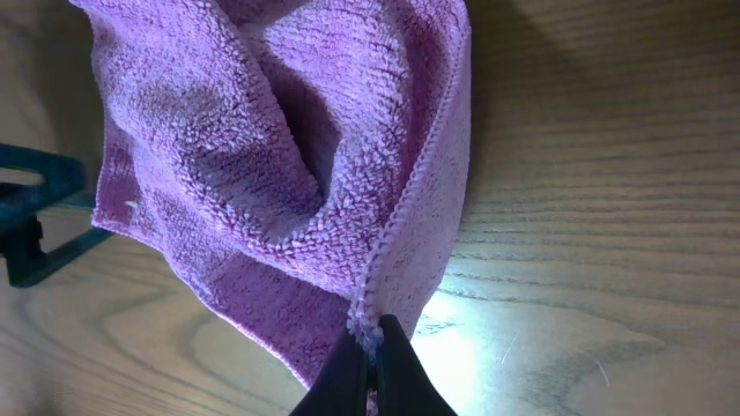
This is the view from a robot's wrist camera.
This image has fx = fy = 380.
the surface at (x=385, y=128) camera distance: 5.3 in
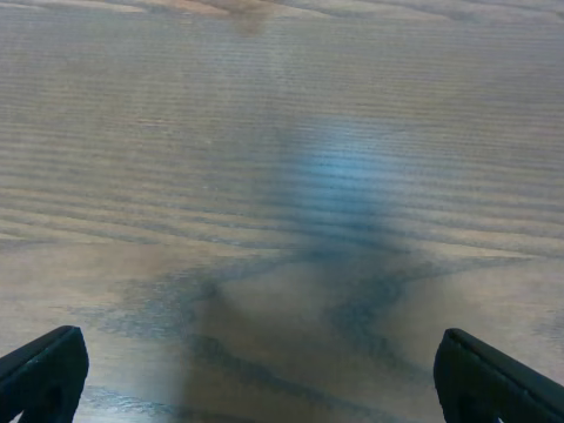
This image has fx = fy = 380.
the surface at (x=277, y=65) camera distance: 10.0 in
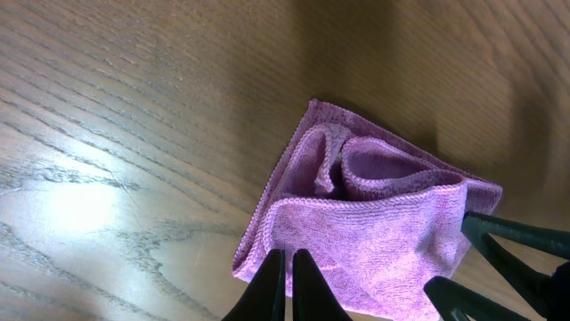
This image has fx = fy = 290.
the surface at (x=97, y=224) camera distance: 6.4 in
